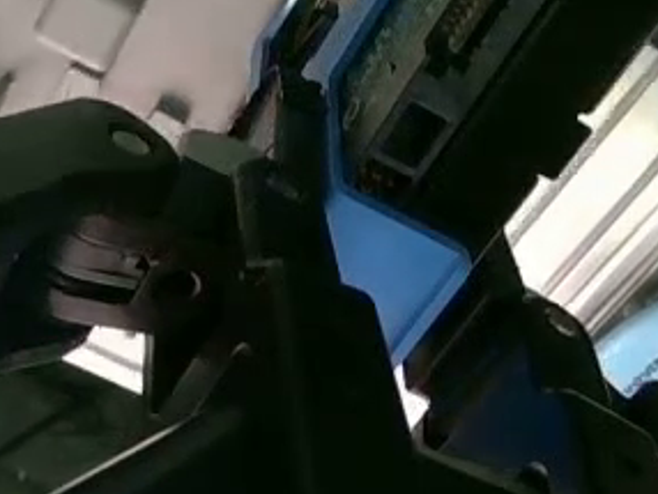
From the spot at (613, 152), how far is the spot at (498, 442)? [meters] 0.426 m
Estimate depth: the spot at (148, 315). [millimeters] 109 mm
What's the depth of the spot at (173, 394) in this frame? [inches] 4.1 in
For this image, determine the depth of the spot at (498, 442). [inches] 4.5 in
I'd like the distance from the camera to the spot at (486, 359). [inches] 5.0 in
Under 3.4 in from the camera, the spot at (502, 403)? No
